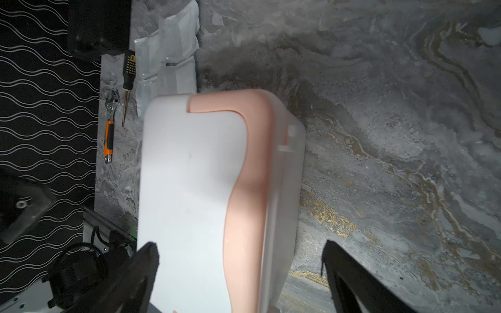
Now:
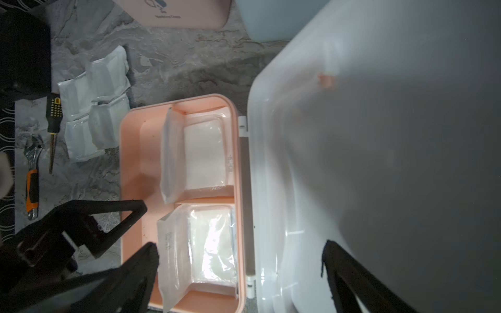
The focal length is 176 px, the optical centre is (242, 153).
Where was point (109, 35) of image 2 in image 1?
out of view
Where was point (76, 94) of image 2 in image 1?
[148, 53]
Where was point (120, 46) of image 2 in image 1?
[193, 1]
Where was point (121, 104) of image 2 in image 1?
[187, 68]
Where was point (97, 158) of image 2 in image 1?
hidden
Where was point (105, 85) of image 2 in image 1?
[174, 45]
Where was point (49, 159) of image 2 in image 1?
[123, 113]
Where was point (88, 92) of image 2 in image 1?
[159, 51]
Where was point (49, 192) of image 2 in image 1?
[121, 143]
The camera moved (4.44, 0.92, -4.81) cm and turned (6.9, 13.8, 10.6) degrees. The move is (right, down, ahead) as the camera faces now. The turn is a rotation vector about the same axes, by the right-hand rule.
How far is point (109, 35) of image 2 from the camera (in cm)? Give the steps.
Match in image 1: out of view, so can't triangulate
Depth ≈ 40.8 cm
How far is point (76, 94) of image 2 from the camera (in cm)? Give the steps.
Match in image 1: (148, 53)
Lens distortion: small, but non-square pixels can throw off triangulation
Depth ≈ 41.7 cm
